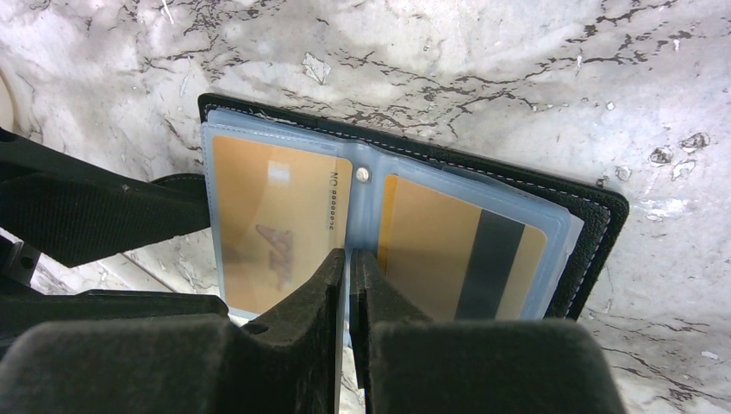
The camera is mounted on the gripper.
Q: Please report the distance between the fingertips and the card holder @ (595, 204).
A: 3.4 in
Q: Along the approach direction, how far is the orange-gold card @ (283, 185) past the fingertips?
A: 0.7 in
Q: By how much, and which way, is the orange-gold card @ (283, 185) off to the side of the gripper?
A: left: 1.0 in
